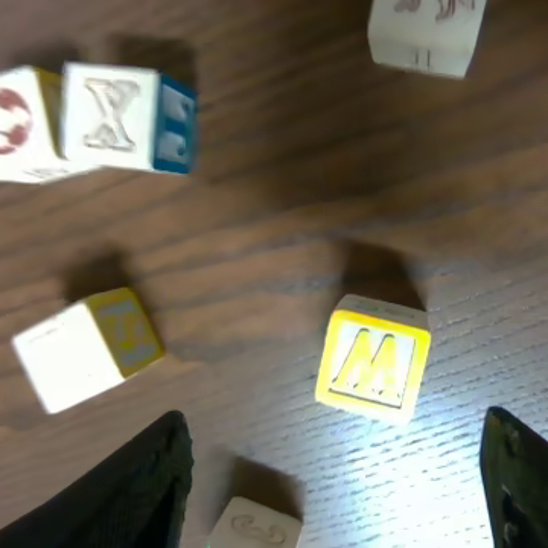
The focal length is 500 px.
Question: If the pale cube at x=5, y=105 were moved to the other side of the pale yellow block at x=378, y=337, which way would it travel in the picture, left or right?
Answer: right

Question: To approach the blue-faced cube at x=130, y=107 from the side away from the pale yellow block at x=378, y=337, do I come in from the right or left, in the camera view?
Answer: left

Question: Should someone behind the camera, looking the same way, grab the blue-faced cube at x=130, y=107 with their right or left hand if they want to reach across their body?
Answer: right

